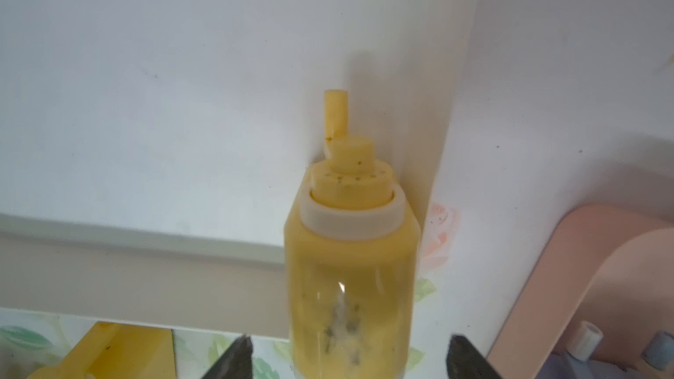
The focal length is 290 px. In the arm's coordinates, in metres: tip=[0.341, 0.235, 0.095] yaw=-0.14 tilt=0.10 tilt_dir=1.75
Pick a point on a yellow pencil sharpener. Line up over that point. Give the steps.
Yellow pencil sharpener: pixel (348, 271)
Going straight down, the gripper lands at: (352, 347)
Offset right in the picture ≈ -0.001 m
Offset up in the picture ≈ 0.029 m
Picture right, in the arm's axes = (cos(yaw), sin(yaw)) = (cos(-0.14), sin(-0.14)) = (0.990, -0.140)
Picture up, in the arm's axes = (-sin(yaw), cos(yaw)) = (0.140, 0.990)
Move = offset right · picture right + offset up · picture up = -0.001 · (0.990, -0.140) + 0.029 · (0.140, 0.990) = (0.003, 0.029) m
Goal = tip + move = (0.341, 0.235) + (0.003, 0.029) = (0.344, 0.264) m
Length of the move = √(0.003² + 0.029²) = 0.029 m
Already lined up (within 0.02 m)? 0.029 ≥ 0.02, so no
